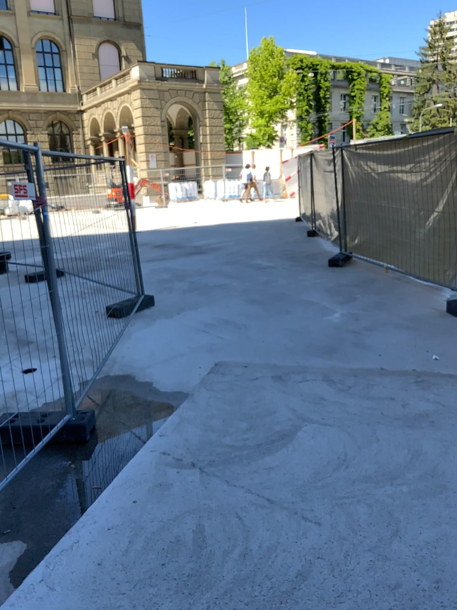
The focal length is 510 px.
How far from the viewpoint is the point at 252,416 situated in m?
3.54

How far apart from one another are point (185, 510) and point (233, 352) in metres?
2.50

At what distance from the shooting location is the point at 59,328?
11.2 ft

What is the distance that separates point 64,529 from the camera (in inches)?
104

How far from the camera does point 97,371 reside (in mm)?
4680

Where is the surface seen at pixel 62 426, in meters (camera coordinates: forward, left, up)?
(3.55, 1.16, -0.85)

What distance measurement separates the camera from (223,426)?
3.42m

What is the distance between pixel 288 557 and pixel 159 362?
290 centimetres

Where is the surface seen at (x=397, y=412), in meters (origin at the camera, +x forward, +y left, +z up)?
(3.47, -1.14, -0.74)

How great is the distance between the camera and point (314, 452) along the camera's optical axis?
9.84 ft

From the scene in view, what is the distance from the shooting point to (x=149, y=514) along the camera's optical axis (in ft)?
8.07

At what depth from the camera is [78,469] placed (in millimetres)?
3178

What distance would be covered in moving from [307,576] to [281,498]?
1.85 ft

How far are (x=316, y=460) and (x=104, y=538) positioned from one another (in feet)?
4.04

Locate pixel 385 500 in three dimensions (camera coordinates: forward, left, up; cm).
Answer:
(250, -76, -96)

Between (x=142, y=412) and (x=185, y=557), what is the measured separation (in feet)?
6.17

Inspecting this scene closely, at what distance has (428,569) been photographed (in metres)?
2.02
